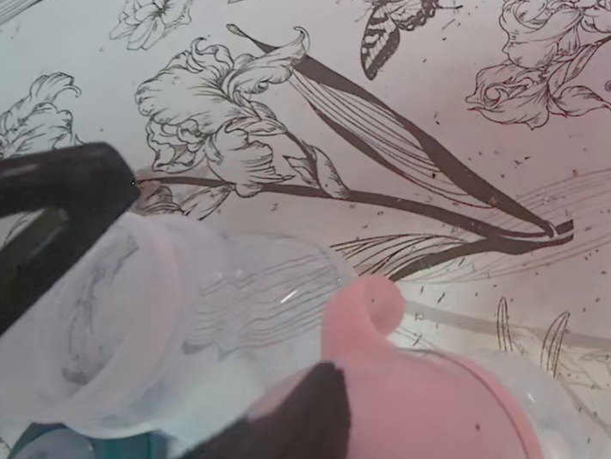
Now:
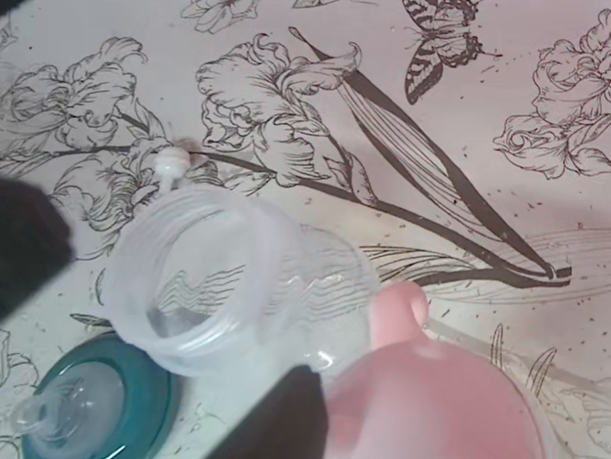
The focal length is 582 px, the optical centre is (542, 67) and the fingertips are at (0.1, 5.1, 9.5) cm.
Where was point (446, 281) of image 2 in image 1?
[437, 263]
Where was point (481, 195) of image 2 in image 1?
[461, 162]
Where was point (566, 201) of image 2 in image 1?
[556, 149]
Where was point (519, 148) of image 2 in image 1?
[495, 103]
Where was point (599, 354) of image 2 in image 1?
out of view
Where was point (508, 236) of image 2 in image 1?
[497, 201]
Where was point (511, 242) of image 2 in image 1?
[502, 207]
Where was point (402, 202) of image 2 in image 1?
[376, 187]
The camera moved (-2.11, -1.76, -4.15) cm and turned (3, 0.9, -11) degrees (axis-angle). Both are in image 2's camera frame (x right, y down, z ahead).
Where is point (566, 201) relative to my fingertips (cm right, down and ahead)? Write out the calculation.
Match in image 1: (556, 149)
Lens distortion: small
Without the rotation = (556, 149) rotated by (-3, -0.9, 11) degrees = (528, 180)
Parallax in x = 528 − 566 = -38 px
Pixels from centre = 528 − 542 = -14 px
Depth = (focal length × move right − pixels from centre × move ahead) ÷ parallax = (582 × (-2.11) − (-14) × (-4.15)) ÷ (-38) = (-1228.02 − 58.1) ÷ (-38) = -1286.12 ÷ (-38) = 33.8 cm
Right of the camera ≈ 1.4 cm
Down from the camera ≈ 7.3 cm
Offset = (right, down, depth) − fingertips = (1.4, 7.3, 33.8) − (0.1, 5.1, 9.5) = (1.3, 2.2, 24.3) cm
Between the fingers? no
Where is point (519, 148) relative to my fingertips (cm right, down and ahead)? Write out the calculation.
Match in image 1: (495, 103)
Lens distortion: small
Without the rotation = (495, 103) rotated by (-3, -0.9, 11) degrees = (477, 123)
Parallax in x = 477 − 519 = -42 px
Pixels from centre = 477 − 542 = -65 px
Depth = (focal length × move right − pixels from centre × move ahead) ÷ parallax = (582 × (-2.11) − (-65) × (-4.15)) ÷ (-42) = (-1228.02 − 269.75) ÷ (-42) = -1497.77 ÷ (-42) = 35.7 cm
Right of the camera ≈ -1.4 cm
Down from the camera ≈ 4.6 cm
Offset = (right, down, depth) − fingertips = (-1.4, 4.6, 35.7) − (0.1, 5.1, 9.5) = (-1.5, -0.5, 26.2) cm
Between the fingers? no
